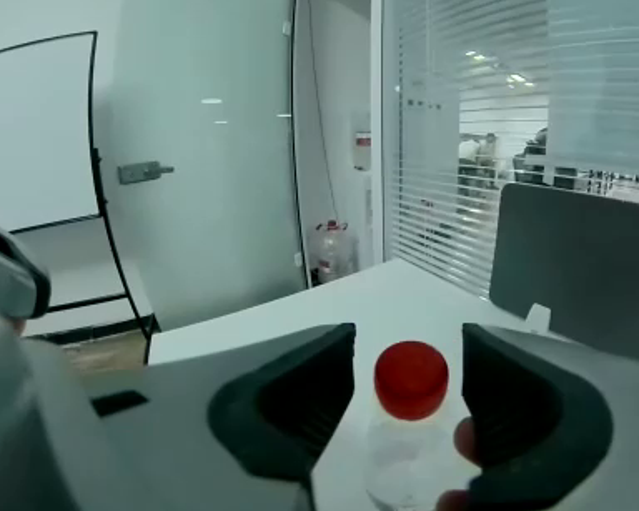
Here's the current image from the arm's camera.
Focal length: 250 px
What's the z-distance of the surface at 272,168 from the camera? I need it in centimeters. I'd estimate 142.7 cm.
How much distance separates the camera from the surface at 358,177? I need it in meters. It's 1.742 m away.
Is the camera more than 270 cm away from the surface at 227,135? No.
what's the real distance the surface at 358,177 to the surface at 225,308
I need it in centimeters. About 121.5 cm, straight-line.
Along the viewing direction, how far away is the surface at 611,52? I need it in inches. Roughly 4.7 in.
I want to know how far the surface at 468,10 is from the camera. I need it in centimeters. Approximately 29.4 cm.
